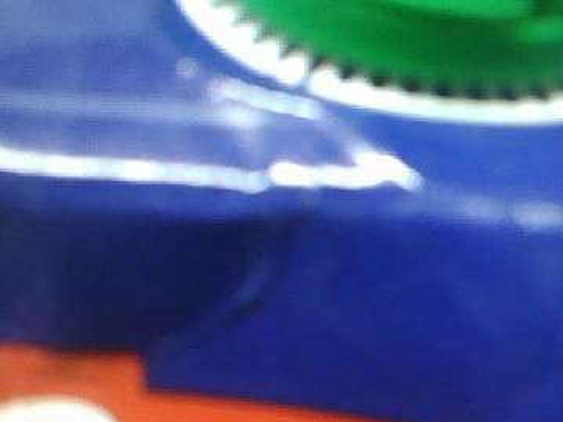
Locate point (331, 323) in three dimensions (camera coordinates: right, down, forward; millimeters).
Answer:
(2, 4, 29)

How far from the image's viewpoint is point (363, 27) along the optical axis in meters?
0.034

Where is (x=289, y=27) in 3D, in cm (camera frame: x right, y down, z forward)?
(0.0, -0.8, 3.4)

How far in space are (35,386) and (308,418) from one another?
0.43 inches

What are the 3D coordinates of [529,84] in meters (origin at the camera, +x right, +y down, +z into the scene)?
(0.011, -0.006, 0.034)

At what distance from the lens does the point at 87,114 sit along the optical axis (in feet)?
0.096

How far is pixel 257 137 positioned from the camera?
0.099 ft

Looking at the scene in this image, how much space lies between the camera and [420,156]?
3.0cm

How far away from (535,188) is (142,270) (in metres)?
0.015

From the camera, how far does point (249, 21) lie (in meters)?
0.034

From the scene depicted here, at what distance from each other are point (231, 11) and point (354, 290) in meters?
0.014

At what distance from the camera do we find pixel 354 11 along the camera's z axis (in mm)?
34

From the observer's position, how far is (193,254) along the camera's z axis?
2.9 cm

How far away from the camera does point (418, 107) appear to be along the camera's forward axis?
33 mm

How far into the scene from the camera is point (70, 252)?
29 mm
